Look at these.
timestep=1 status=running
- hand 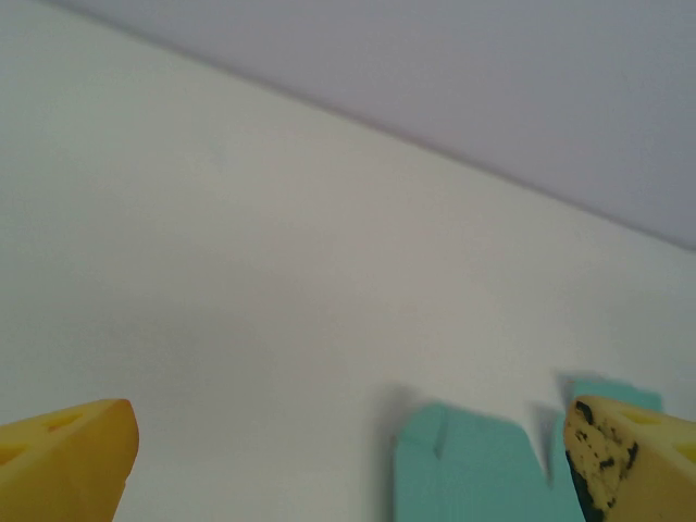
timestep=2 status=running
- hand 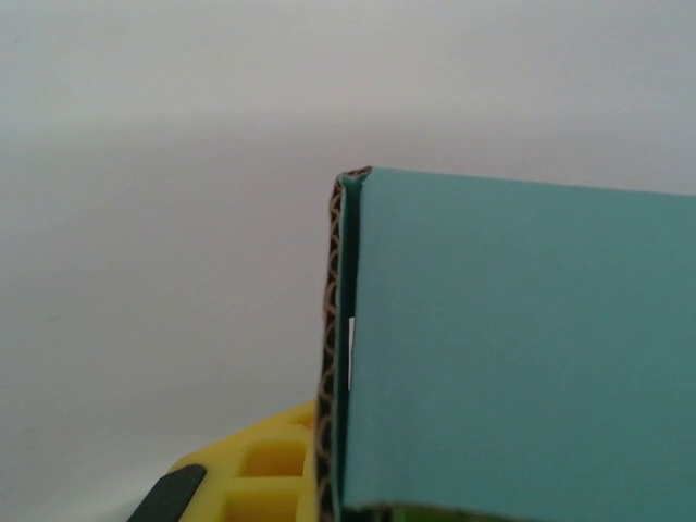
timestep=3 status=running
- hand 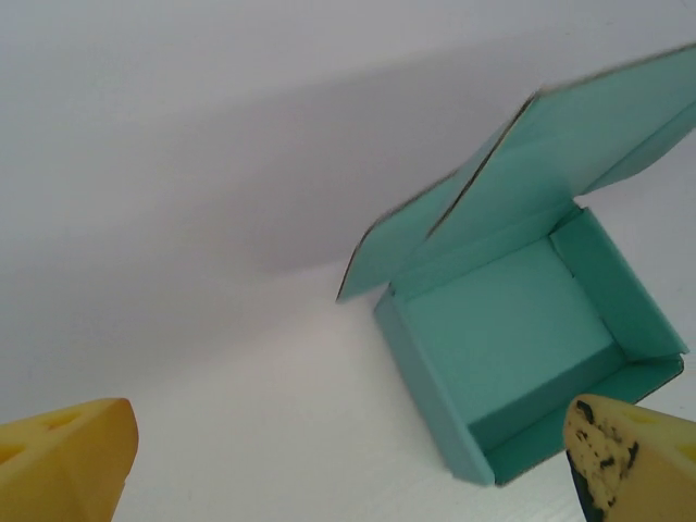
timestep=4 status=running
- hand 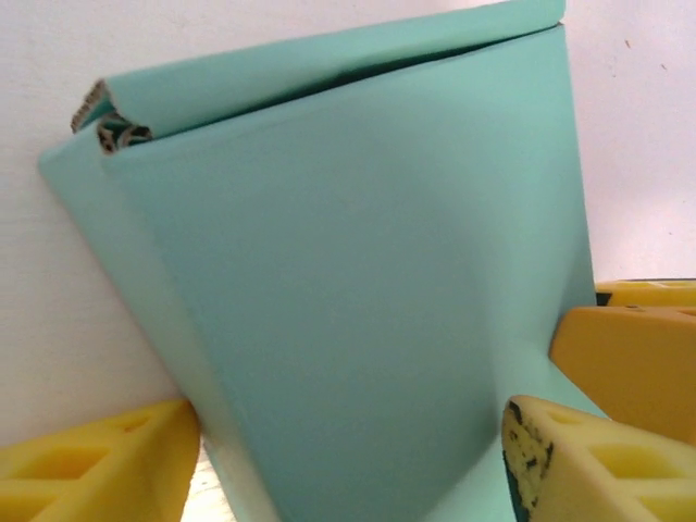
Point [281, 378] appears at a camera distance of 6.9 cm.
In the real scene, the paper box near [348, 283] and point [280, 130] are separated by 2.8 cm, point to point.
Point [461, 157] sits 9.0 cm from the camera.
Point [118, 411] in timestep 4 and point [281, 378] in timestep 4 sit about 4.2 cm from each other.
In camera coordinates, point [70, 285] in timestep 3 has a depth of 23.5 cm.
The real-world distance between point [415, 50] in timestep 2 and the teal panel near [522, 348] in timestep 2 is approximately 25.0 cm.
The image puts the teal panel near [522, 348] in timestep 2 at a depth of 6.1 cm.
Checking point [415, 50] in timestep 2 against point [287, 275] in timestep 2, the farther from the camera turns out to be point [415, 50] in timestep 2.
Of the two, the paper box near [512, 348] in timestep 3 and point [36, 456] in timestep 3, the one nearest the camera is point [36, 456] in timestep 3.
